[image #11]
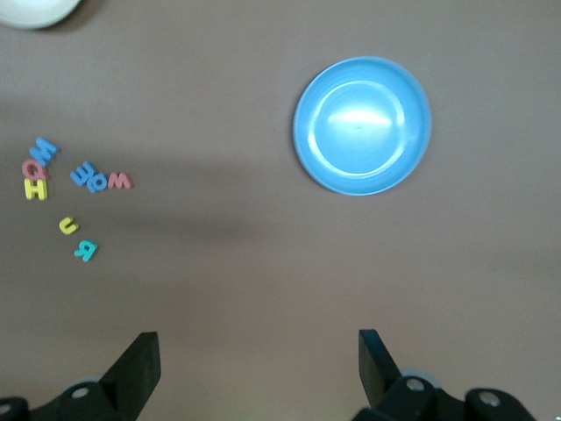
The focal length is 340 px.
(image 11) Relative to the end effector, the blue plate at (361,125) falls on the right.
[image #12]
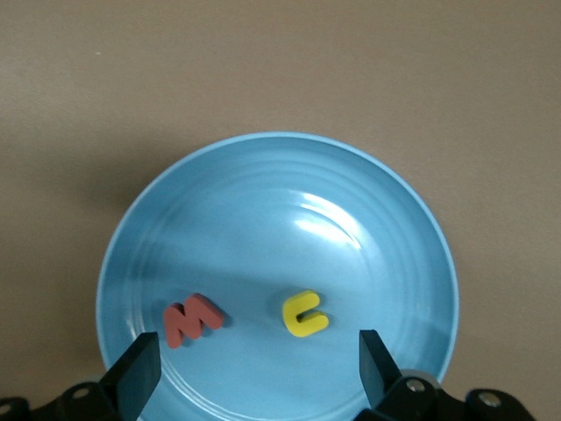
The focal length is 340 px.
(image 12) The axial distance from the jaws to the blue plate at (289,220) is 4.3 cm.
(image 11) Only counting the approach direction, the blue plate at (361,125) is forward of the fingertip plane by 36.5 cm.
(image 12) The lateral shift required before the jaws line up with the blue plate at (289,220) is 1.6 cm right.
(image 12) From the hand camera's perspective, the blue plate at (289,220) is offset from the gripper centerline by 5.0 cm up.
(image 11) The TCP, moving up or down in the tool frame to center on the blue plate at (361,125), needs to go 14.8 cm up.
